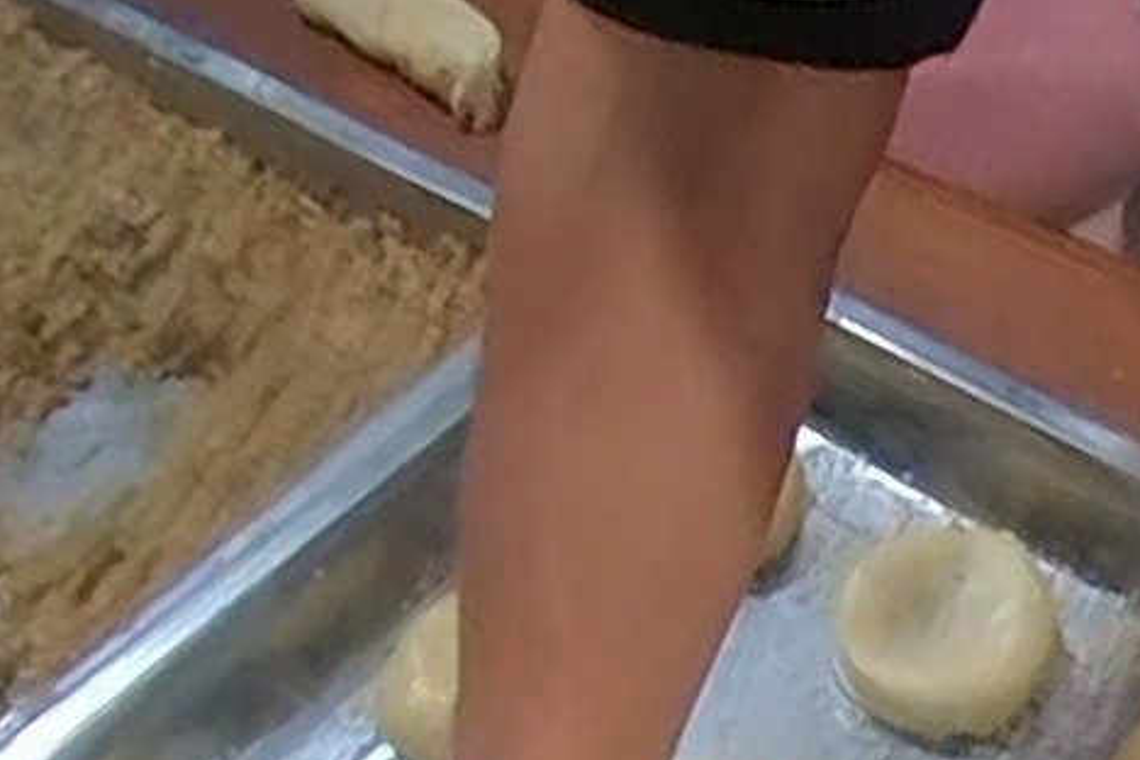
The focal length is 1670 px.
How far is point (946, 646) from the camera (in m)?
0.449
